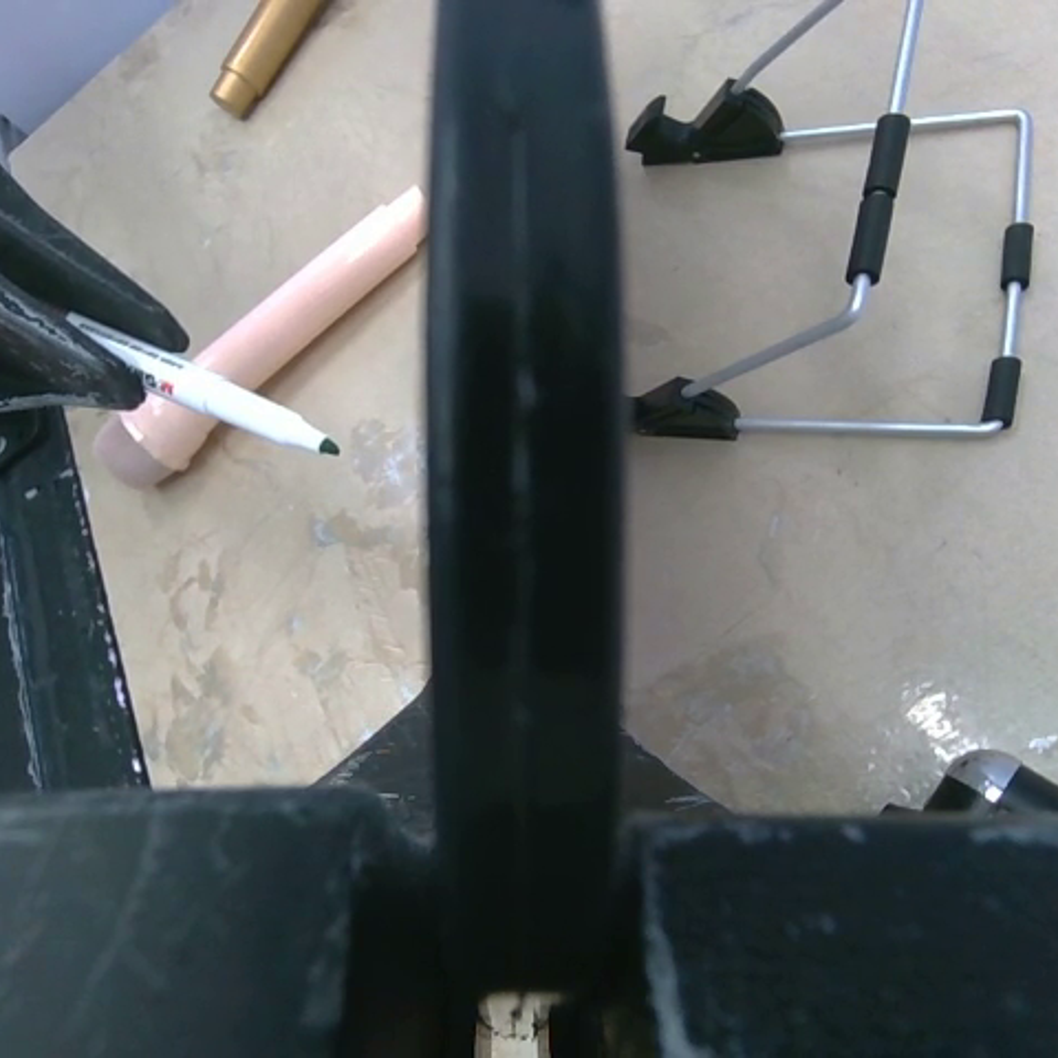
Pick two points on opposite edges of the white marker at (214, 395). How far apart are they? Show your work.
Actual size: about 5.6 cm
Edge pixels: (108, 351), (336, 446)
Size in the image = sqrt((336 - 108)^2 + (446 - 351)^2) = 247 px
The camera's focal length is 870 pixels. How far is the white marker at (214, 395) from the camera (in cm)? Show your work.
Depth = focal length * actual size / size in the image = 870 * 5.6 / 247 = 19.7 cm
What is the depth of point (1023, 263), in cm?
33.3
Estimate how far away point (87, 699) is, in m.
0.477
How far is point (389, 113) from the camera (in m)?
0.544
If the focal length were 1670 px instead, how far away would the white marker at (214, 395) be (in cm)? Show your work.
Depth = focal length * actual size / size in the image = 1670 * 5.6 / 247 = 37.9 cm
